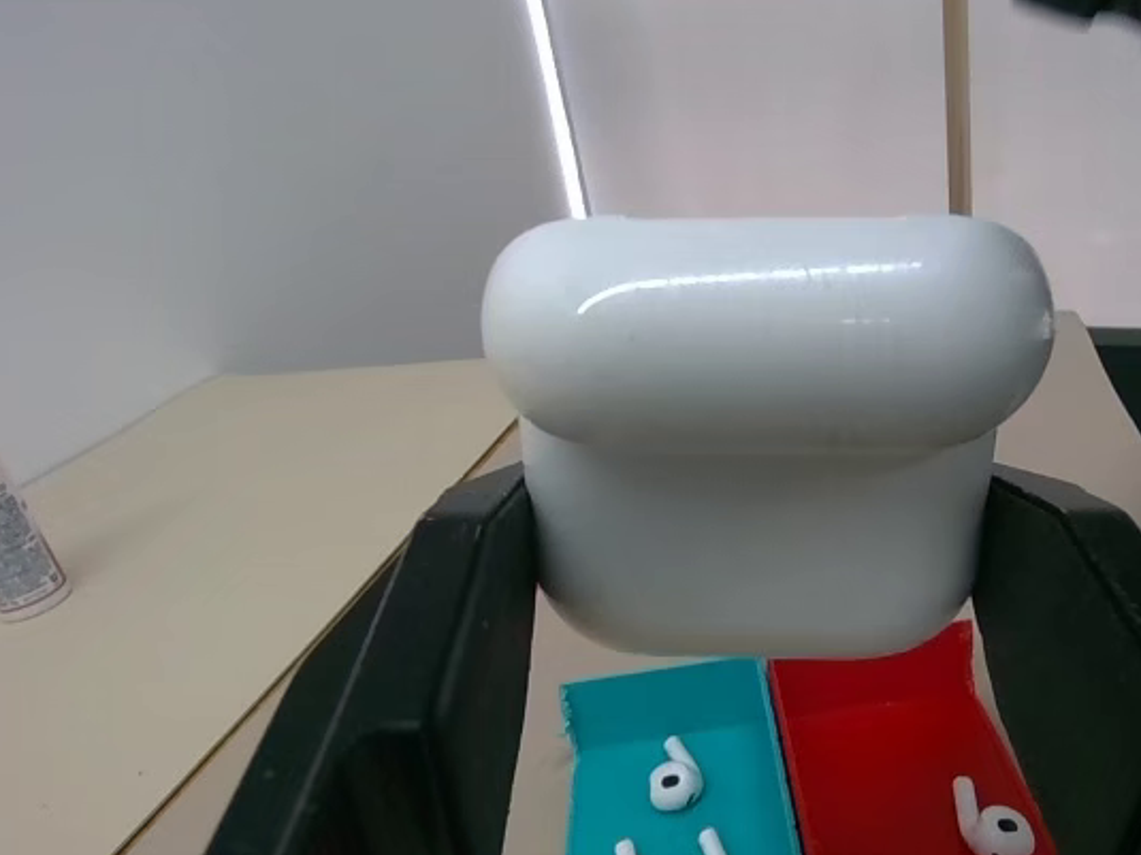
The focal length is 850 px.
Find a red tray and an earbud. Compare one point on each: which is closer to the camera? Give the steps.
Red tray: pixel (877, 732), depth ≈ 28.1 cm
Earbud: pixel (997, 832), depth ≈ 22.7 cm
Compare the depths: 22.7 < 28.1
Answer: earbud
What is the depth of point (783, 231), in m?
0.076
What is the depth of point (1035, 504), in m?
0.081
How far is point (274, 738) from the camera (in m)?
0.061
